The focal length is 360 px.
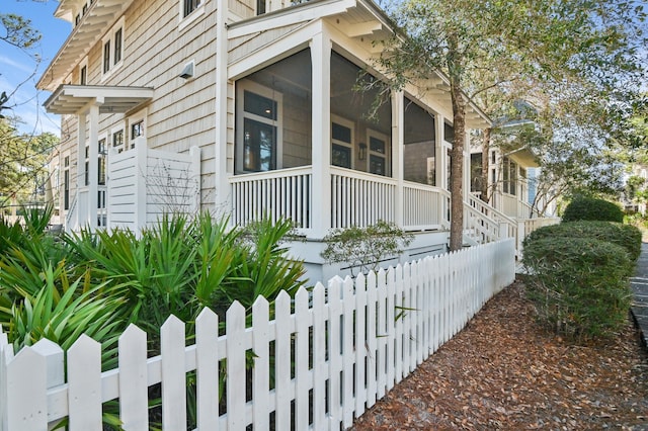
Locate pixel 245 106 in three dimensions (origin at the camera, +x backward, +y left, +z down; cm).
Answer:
(-670, 147, -203)

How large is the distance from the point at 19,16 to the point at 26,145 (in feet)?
5.45

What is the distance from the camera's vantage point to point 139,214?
6.09 m

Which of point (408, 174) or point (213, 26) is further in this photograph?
point (408, 174)

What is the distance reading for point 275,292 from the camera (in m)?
2.50

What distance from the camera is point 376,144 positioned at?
10703mm

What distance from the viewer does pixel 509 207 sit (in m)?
16.8

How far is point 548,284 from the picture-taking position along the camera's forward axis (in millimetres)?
4152

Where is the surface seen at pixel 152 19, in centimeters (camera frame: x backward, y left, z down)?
(-886, 424, -484)

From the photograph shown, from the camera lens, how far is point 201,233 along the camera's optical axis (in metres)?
3.03

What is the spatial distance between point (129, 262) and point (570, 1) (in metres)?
5.50

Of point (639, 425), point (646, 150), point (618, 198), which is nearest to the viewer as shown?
point (639, 425)

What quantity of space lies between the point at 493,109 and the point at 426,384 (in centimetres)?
1130

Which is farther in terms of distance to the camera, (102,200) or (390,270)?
(102,200)

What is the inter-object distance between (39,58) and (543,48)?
647cm

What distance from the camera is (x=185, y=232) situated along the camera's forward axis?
122 inches

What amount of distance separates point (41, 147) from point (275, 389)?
208 inches

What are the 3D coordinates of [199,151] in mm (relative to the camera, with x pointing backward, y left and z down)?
(-6816, 2359, -1223)

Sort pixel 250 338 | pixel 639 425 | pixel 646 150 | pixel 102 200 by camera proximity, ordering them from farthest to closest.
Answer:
pixel 102 200, pixel 646 150, pixel 639 425, pixel 250 338

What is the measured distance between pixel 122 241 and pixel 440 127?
8002 millimetres

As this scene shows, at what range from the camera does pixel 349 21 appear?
507 centimetres

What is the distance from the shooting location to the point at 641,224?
854 inches
